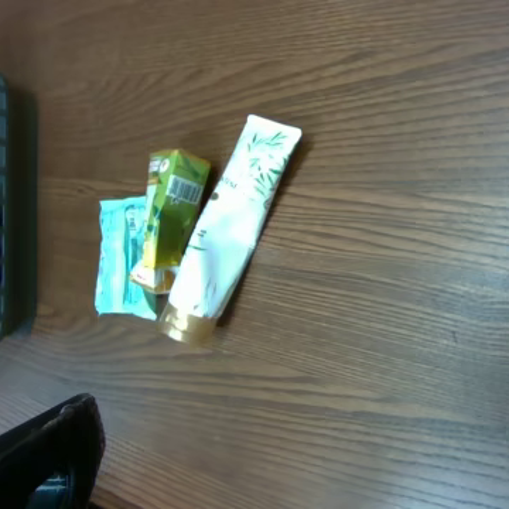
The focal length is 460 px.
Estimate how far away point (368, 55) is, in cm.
39.3
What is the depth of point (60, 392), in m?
0.554
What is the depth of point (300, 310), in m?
0.408
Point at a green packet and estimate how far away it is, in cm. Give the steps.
Position in the image: (181, 170)
Edges: (171, 266), (181, 149)
Size in pixels = √((181 - 171)² + (266 - 149)²) = 117 px
True size ≈ 10.8 cm
Depth = focal length · true size / size in pixels = 460 · 10.8 / 117 = 42.5 cm
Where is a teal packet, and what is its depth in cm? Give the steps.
Position in the image: (122, 297)
Edges: (116, 200), (126, 312)
Size in pixels = √((126 - 116)² + (312 - 200)²) = 112 px
True size ≈ 12.3 cm
Depth = focal length · true size / size in pixels = 460 · 12.3 / 112 = 50.5 cm
